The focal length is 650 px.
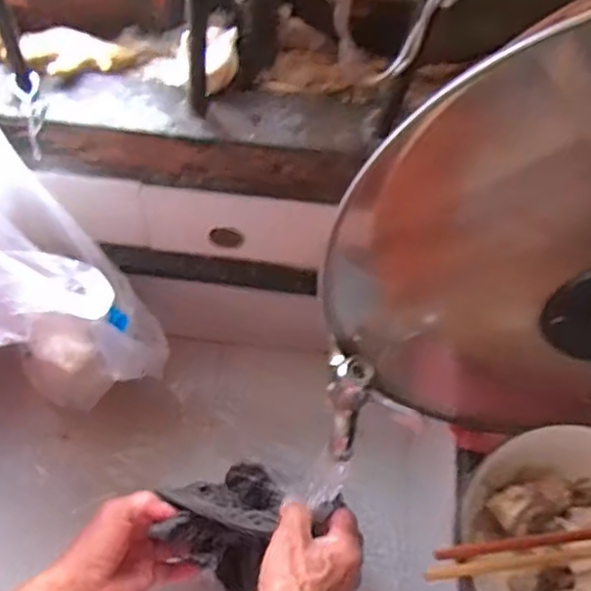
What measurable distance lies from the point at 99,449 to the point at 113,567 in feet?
0.71

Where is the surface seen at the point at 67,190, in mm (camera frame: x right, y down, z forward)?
(-154, -70, 421)

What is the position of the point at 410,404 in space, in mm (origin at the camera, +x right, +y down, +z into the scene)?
(88, 88, 529)

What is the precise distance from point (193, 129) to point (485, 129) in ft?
0.60

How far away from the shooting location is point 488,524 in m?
0.46

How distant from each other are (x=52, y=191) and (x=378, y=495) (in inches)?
16.90

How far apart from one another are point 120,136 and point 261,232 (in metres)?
0.18

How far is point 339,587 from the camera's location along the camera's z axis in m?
0.46

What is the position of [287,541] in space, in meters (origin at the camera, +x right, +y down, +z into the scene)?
(-0.008, 0.181, 0.465)

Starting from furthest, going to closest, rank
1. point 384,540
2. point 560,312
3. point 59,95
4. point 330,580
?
1. point 384,540
2. point 330,580
3. point 59,95
4. point 560,312

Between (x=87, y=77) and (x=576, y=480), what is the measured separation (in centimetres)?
42.2

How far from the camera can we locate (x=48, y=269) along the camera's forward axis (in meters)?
0.41

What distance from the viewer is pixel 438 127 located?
0.33 meters

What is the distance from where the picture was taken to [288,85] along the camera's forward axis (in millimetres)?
444

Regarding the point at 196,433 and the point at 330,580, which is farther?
the point at 196,433

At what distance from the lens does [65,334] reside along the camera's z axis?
45.8 cm

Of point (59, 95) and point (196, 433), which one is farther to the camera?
point (196, 433)

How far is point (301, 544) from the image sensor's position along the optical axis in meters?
0.47

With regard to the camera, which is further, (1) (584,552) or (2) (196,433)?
(2) (196,433)

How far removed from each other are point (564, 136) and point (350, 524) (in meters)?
0.32

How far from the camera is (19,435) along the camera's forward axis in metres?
0.64

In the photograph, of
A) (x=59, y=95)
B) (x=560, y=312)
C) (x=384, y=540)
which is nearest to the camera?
(x=560, y=312)

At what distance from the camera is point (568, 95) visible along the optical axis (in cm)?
31.4
